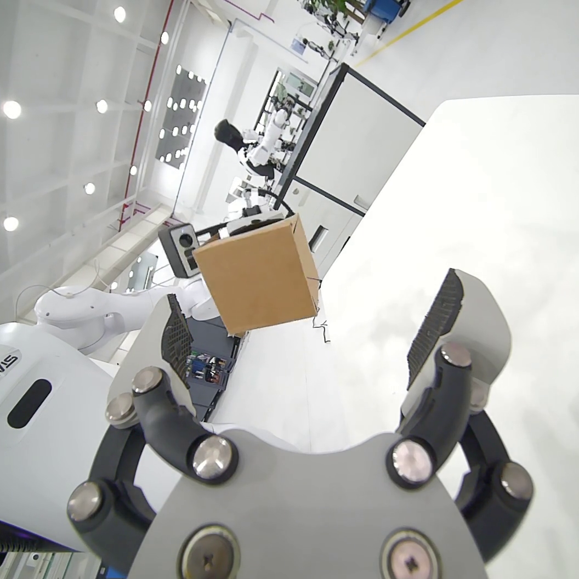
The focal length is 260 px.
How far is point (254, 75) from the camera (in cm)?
513.9
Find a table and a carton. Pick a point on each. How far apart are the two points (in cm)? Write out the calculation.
Table: at (527, 192), depth ≈ 31.9 cm
Carton: at (255, 280), depth ≈ 20.6 cm
Gap in the image plane ≈ 33.9 cm
Depth gap = 31.9 − 20.6 = 11.3 cm
Total distance = √(gap in the image plane² + depth gap²) = √(33.9² + 11.3²) = 35.7 cm
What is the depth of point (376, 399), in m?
0.431
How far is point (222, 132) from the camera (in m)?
2.103
